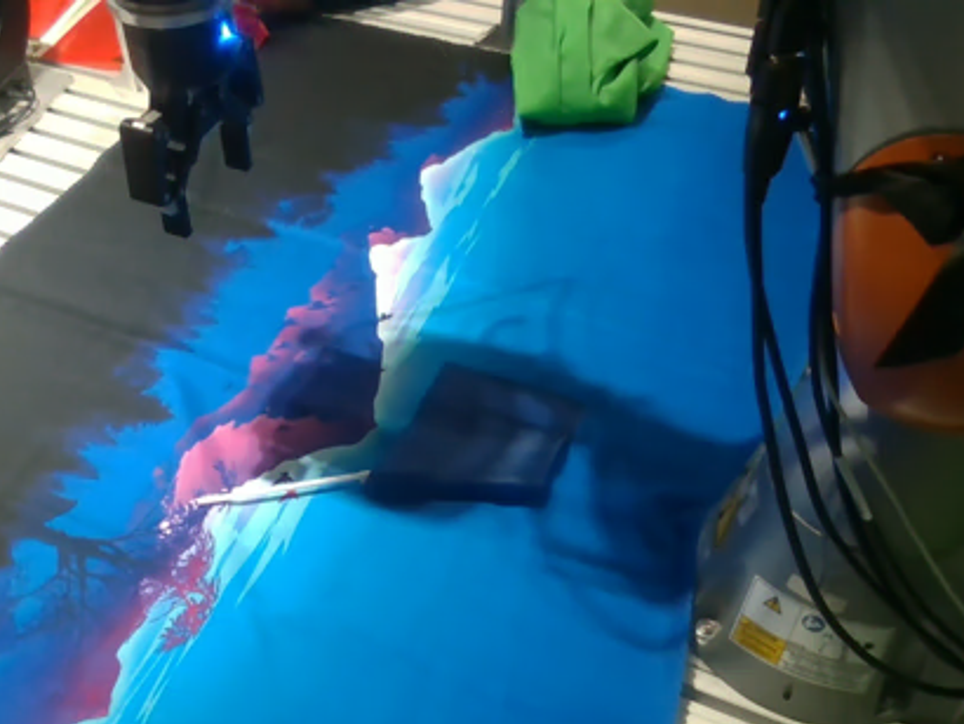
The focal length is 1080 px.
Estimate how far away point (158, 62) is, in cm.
70.5
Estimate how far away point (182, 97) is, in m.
0.732
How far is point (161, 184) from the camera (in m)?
0.739
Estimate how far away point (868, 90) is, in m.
0.479
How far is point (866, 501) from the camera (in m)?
0.652
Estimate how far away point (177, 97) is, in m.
0.729
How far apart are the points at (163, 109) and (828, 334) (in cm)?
44.7
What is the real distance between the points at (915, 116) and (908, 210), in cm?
4.0
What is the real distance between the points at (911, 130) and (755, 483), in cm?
30.0
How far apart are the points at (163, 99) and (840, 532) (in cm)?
51.4
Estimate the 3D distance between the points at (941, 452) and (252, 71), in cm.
53.3
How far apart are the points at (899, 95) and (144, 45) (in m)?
0.450
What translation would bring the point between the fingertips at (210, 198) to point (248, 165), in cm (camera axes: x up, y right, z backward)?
3.0, 2.7, -1.9
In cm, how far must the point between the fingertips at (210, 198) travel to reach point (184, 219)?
5.2
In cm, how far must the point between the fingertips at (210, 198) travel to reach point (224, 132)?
5.3
